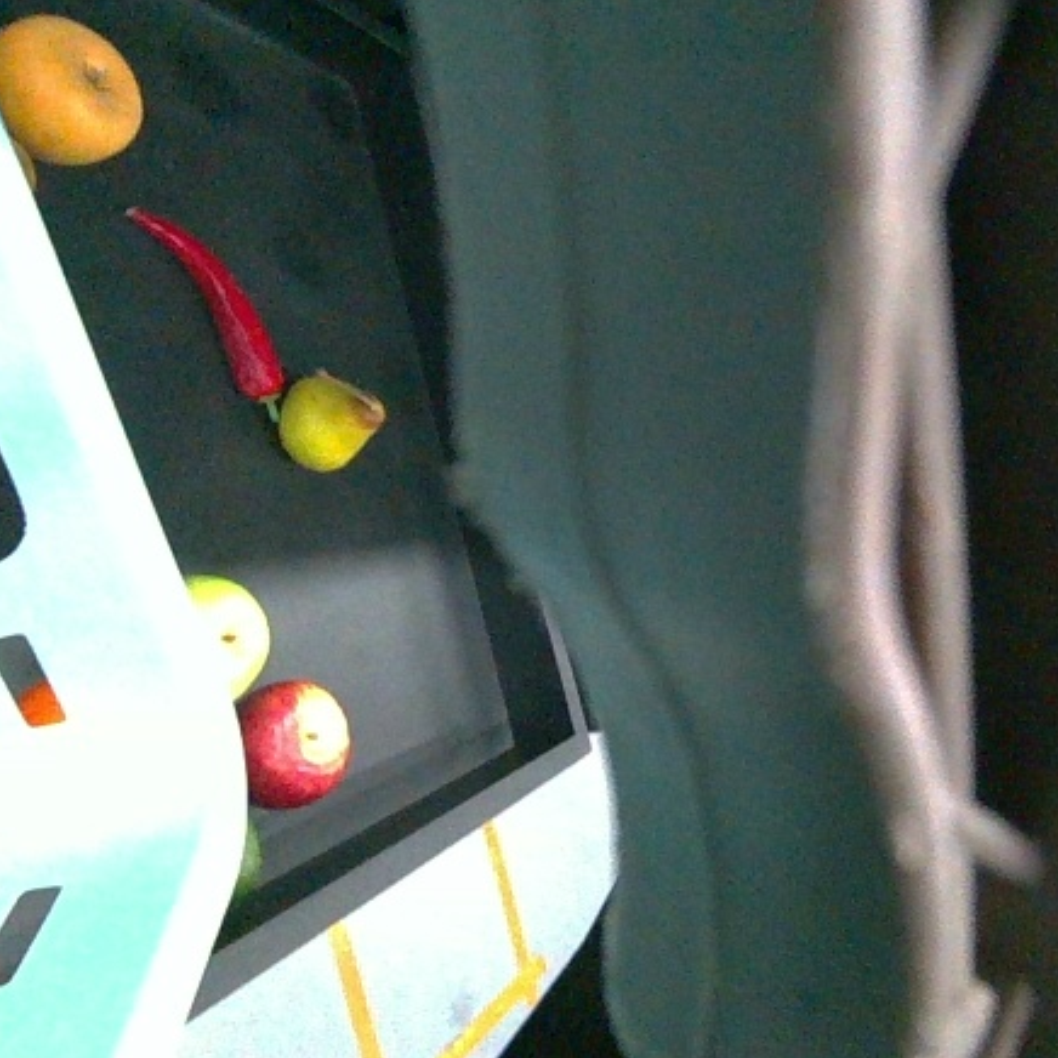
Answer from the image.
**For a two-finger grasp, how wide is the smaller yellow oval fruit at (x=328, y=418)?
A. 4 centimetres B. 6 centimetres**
B

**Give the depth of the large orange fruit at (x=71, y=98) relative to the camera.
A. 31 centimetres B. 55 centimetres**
B

